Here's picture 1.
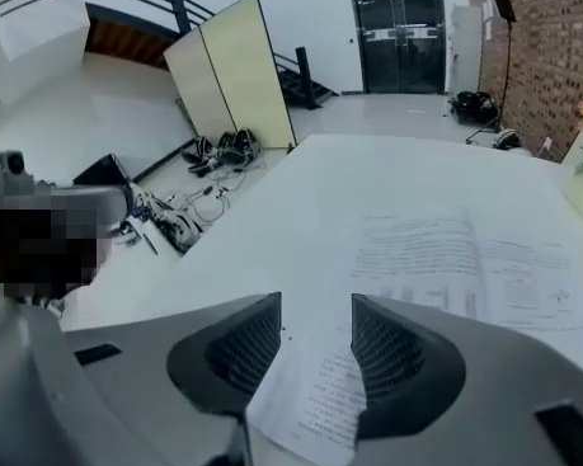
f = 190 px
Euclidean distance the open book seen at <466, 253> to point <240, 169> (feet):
7.8
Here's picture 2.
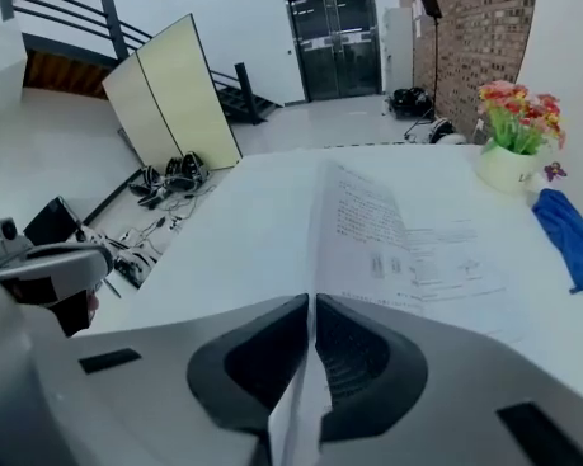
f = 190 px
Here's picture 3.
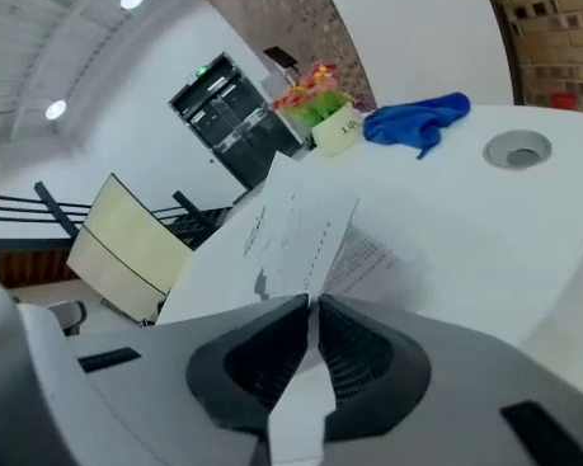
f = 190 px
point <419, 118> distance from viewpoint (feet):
0.6
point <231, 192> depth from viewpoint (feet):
17.1
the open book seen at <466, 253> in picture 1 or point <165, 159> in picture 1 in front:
open book seen at <466, 253> in picture 1
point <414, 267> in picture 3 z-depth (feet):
0.4
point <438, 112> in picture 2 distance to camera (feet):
5.8
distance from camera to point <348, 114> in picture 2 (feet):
9.7
